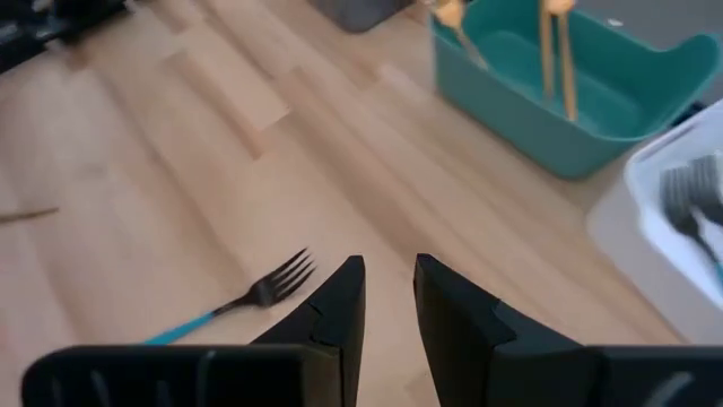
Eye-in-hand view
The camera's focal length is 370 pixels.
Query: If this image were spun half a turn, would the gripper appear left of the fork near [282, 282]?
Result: yes
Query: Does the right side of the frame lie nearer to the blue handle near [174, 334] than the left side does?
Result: no
